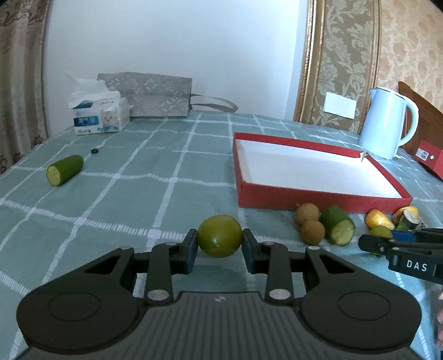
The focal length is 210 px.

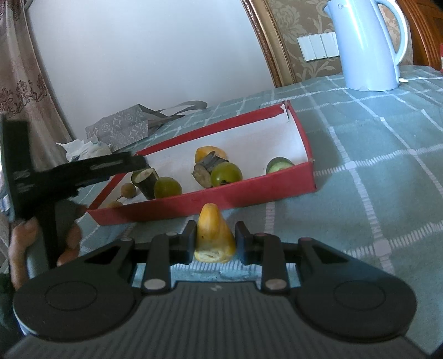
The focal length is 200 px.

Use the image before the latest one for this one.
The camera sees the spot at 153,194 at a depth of 25.0 cm.
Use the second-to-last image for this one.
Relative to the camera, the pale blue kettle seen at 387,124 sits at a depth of 49.1 cm.
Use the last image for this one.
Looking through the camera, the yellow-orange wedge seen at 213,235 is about 12.2 cm away.
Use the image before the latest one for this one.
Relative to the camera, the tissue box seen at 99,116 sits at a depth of 40.6 cm.
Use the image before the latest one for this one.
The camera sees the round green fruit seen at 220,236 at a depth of 13.3 cm.
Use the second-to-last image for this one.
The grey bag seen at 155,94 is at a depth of 52.4 cm.
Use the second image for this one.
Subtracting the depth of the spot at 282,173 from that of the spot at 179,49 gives 56.1 cm.
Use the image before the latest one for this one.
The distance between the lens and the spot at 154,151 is 35.8 cm.
